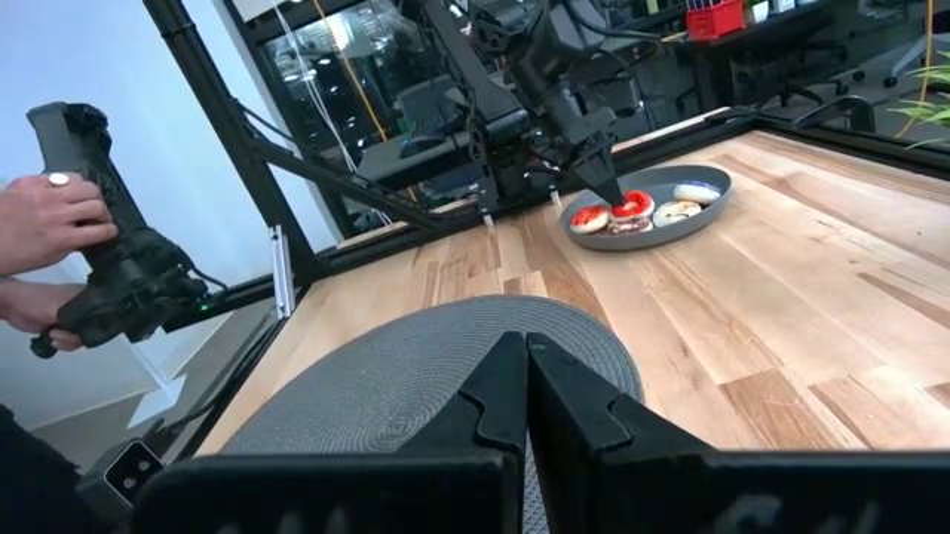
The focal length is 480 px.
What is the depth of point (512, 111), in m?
0.675
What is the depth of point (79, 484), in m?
0.369
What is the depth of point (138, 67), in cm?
273.5
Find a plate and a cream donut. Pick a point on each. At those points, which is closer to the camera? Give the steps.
Plate: pixel (655, 180), depth ≈ 63.2 cm
Cream donut: pixel (674, 212), depth ≈ 50.8 cm
Compare the depths: 50.8 < 63.2
Closer to the camera: cream donut
